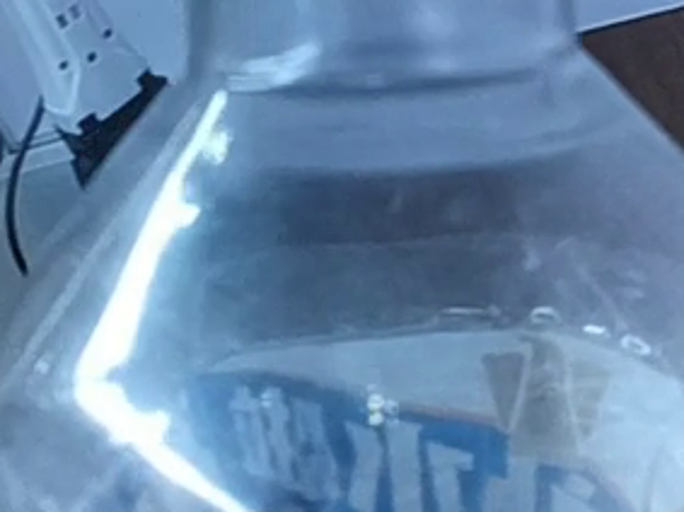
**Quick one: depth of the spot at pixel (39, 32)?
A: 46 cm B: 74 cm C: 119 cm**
A

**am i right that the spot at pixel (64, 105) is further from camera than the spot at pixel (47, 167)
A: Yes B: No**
B

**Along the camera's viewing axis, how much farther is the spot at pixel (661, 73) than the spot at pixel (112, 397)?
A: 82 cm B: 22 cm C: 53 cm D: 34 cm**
C

